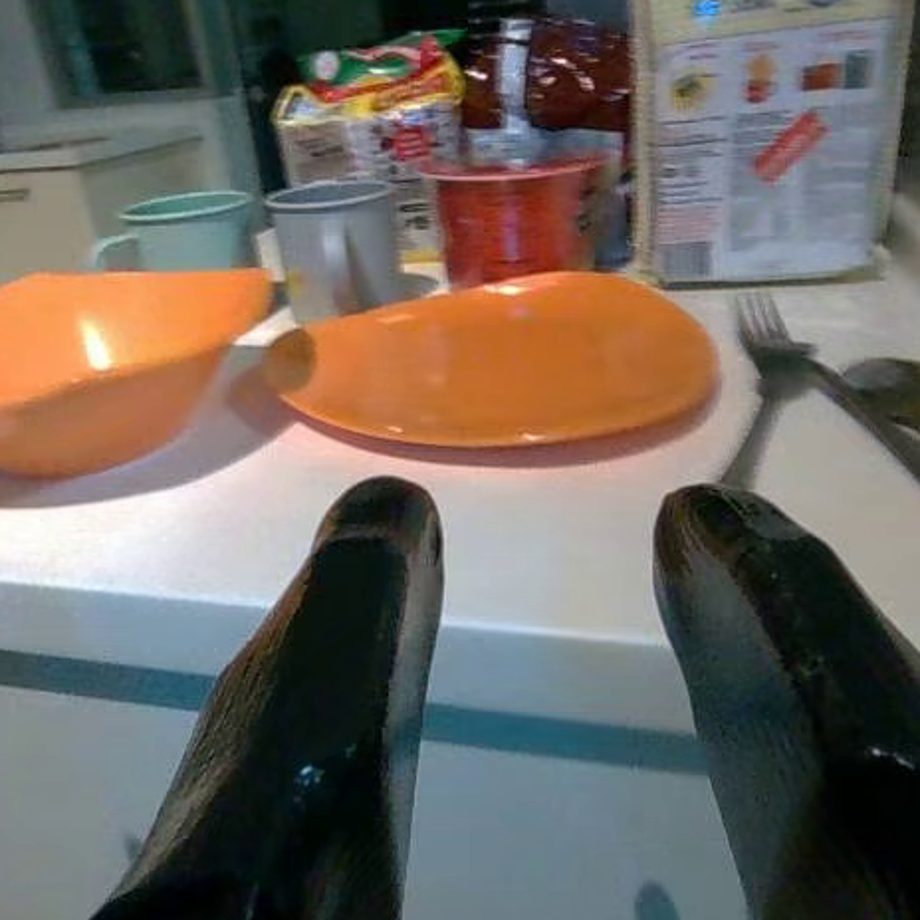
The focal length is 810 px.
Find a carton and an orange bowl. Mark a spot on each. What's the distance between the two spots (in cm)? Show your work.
Carton: at (760, 123), depth ≈ 45.4 cm
Orange bowl: at (46, 367), depth ≈ 40.5 cm
Offset across the image ≈ 40.4 cm
Depth offset = 45.4 - 40.5 = 4.9 cm
Total distance = √(offset across the image² + depth offset²) = √(40.4² + 4.9²) = 40.7 cm
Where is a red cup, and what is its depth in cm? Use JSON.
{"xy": [516, 217], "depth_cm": 48.9}
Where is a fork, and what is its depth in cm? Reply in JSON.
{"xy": [764, 387], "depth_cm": 35.7}
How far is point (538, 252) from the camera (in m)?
0.503
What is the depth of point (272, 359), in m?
0.404
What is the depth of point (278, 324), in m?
0.514
